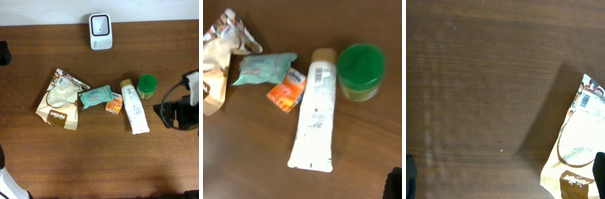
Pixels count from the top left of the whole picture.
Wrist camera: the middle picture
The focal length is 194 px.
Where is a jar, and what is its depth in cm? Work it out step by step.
Location: (361, 70)
Edges: (337, 72), (384, 72)
Apparent size = 384 − 337 = 47 px
Actual size ≈ 6.3 cm
Distance = focal length × actual size / apparent size = 194 × 6.3 / 47 = 26.0 cm
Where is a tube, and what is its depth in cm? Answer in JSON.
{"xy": [315, 110], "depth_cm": 32.8}
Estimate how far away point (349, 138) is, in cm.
33.6
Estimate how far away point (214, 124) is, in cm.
43.4
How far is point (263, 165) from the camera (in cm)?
37.1
